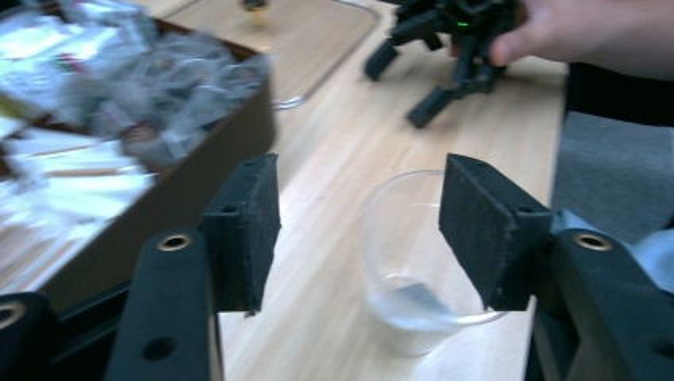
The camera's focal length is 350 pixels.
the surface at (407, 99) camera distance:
347 mm
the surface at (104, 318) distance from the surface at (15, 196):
189 mm
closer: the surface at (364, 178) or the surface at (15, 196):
the surface at (15, 196)
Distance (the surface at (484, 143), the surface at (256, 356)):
253 mm
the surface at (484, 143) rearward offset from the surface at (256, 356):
115 mm
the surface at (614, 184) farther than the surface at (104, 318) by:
1071 mm
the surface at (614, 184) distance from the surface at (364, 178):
1245 mm
